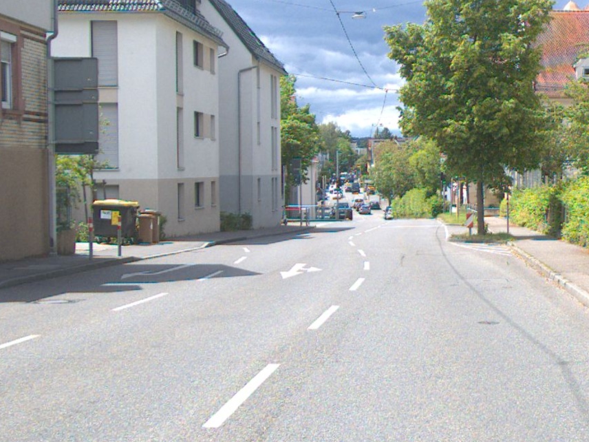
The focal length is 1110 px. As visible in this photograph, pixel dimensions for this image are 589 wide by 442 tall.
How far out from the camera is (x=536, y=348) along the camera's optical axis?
11406mm

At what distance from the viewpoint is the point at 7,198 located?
2580cm

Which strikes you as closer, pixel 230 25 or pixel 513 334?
pixel 513 334

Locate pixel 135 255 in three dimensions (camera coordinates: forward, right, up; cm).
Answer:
(3156, -432, -88)

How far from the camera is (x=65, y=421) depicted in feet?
26.2

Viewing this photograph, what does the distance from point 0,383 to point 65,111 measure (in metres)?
19.2

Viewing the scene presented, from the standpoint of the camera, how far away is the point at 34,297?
18.8m

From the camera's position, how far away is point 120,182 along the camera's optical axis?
4157cm

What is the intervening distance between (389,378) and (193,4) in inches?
1621

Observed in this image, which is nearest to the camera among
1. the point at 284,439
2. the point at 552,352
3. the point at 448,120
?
the point at 284,439

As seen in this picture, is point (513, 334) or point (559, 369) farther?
point (513, 334)

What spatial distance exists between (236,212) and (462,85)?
20829 millimetres

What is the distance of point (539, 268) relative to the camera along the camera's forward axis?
82.2ft

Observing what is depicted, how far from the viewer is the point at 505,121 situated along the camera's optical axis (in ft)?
129

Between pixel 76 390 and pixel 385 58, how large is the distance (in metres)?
33.8

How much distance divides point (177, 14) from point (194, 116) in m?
4.89

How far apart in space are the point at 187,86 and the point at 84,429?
3870 centimetres

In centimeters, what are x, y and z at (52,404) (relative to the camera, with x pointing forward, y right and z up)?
(854, -176, -129)

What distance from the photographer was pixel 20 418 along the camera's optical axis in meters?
8.06

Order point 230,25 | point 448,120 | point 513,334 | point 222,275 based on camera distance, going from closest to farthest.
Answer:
1. point 513,334
2. point 222,275
3. point 448,120
4. point 230,25

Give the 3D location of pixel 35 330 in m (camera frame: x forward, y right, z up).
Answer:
(13.68, -3.02, -1.22)

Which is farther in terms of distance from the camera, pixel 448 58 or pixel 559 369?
pixel 448 58

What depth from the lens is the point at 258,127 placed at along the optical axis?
59667mm
